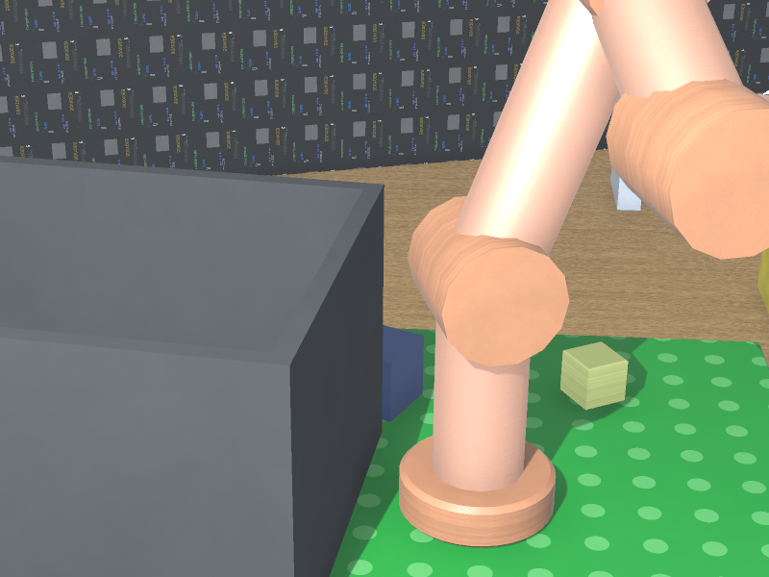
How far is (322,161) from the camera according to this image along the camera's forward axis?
4398 mm

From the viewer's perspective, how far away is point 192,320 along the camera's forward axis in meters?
1.15

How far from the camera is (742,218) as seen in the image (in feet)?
2.62

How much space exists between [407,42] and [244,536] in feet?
11.65

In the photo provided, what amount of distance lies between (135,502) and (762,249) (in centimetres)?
40.8

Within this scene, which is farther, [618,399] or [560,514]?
[618,399]

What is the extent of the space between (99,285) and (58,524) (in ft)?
0.98

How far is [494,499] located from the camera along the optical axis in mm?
1025

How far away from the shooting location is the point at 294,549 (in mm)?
874

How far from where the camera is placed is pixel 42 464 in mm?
879

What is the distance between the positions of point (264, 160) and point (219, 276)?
10.670 feet

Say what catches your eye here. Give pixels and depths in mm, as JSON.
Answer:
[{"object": "block", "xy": [593, 375], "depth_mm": 1200}]

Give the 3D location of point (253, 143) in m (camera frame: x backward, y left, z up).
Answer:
(-4.318, 0.400, 0.441)

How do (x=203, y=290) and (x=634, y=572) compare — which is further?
(x=203, y=290)

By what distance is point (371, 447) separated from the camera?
3.712ft

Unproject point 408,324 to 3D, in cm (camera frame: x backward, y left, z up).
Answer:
(-345.1, -5.7, -8.8)

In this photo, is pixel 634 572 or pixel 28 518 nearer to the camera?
pixel 28 518

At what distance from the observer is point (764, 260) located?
3.58m
